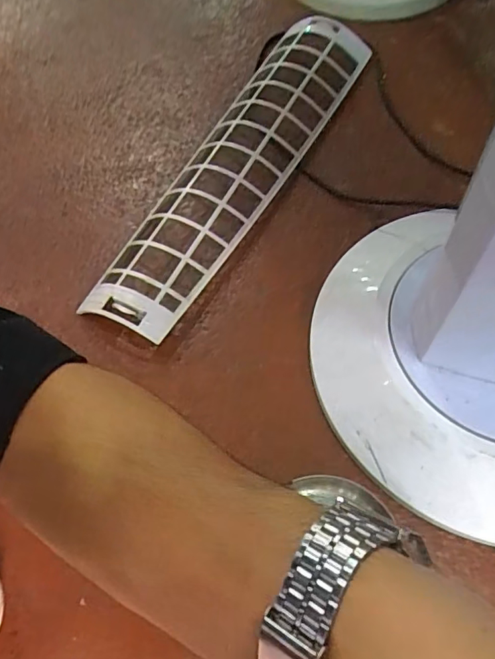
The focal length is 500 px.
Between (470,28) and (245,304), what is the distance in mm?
551

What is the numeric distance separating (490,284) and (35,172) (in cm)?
58.3

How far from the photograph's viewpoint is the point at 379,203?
1.857 feet

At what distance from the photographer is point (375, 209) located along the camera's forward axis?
56.1cm

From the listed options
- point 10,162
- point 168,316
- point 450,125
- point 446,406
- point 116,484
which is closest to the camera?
point 116,484

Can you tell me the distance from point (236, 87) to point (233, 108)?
115 mm

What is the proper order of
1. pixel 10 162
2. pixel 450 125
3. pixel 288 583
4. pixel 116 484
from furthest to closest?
pixel 10 162 → pixel 450 125 → pixel 116 484 → pixel 288 583

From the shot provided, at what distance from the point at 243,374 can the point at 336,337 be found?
10.0 cm

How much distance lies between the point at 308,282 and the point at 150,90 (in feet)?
1.30

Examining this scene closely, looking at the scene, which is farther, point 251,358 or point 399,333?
point 251,358

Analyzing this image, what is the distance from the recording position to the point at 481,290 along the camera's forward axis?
1.037 feet

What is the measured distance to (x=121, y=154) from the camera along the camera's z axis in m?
0.67

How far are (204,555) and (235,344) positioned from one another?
36.2 centimetres

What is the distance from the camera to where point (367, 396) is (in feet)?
1.46

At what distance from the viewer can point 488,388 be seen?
1.339 ft

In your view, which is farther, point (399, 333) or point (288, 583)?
point (399, 333)

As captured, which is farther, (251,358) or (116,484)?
(251,358)

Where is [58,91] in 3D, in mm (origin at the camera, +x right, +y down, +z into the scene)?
(-277, -350, 734)

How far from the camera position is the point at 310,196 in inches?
23.37

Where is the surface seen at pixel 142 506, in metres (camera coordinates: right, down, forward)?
(-0.034, 0.058, 0.163)

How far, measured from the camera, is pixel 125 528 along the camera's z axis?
0.545 feet

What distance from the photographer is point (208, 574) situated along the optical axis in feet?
0.48

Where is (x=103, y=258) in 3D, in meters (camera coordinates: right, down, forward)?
(-0.158, -0.078, 0.549)
